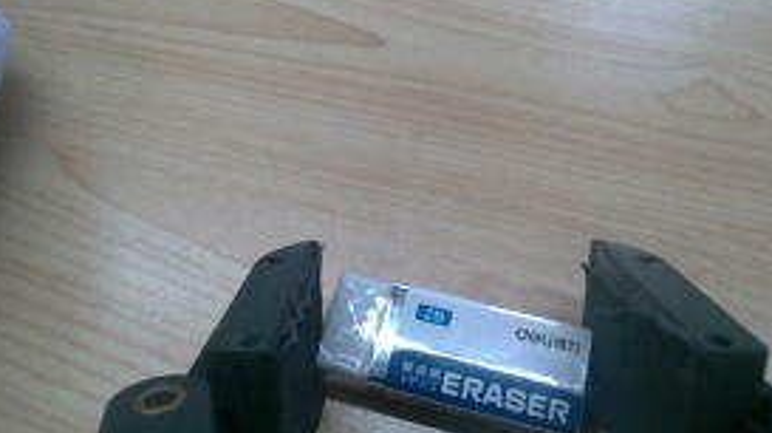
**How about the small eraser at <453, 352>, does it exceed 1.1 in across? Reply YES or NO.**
NO.

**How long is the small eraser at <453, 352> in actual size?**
1.4 in.

